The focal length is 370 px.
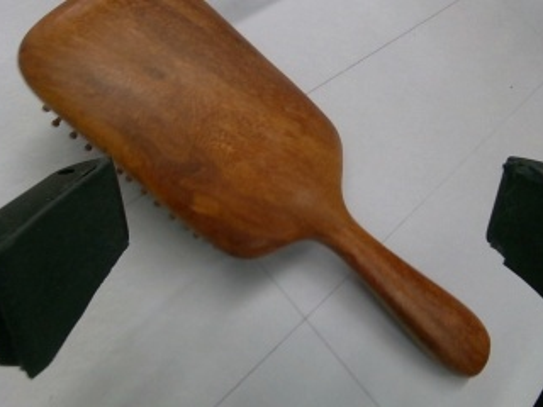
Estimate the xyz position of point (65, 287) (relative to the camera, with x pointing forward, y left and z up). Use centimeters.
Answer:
(6.9, 3.8, -1.6)

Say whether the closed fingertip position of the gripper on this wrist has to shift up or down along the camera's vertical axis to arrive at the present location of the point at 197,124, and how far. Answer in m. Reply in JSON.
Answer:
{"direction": "up", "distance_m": 0.026}

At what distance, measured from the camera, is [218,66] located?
15.0cm

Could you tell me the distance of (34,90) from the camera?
134 millimetres

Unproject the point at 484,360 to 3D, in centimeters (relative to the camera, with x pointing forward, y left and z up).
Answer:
(16.7, -9.9, -7.3)

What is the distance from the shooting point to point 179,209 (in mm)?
142

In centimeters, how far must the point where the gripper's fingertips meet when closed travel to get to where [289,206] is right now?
4.2

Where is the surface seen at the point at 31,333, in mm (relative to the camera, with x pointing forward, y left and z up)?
(62, 40, -22)

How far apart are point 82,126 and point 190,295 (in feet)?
0.267

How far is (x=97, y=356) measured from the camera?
0.148 metres

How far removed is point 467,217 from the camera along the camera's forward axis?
0.210 meters

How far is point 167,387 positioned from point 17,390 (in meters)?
0.053

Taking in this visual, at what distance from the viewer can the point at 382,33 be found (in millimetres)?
251

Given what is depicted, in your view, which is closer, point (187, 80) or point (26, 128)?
point (187, 80)

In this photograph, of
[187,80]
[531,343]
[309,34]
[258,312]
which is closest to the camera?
[187,80]

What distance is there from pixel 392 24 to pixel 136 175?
213 mm

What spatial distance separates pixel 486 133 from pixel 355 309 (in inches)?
6.05

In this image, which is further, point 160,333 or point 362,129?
point 362,129

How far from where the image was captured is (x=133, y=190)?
176mm

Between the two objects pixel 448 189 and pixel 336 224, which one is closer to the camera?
pixel 336 224

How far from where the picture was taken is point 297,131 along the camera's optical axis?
0.157m

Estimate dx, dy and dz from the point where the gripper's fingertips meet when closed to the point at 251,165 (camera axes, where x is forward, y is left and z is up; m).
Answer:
(0.039, 0.016, 0.011)

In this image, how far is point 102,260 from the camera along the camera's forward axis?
0.081 m

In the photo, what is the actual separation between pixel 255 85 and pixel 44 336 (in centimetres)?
12.0

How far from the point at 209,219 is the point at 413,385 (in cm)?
12.3

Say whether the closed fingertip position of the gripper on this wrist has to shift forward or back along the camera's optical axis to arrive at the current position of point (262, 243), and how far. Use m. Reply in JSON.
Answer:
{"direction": "forward", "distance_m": 0.039}

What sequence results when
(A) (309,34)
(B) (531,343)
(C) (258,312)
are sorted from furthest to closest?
1. (A) (309,34)
2. (B) (531,343)
3. (C) (258,312)
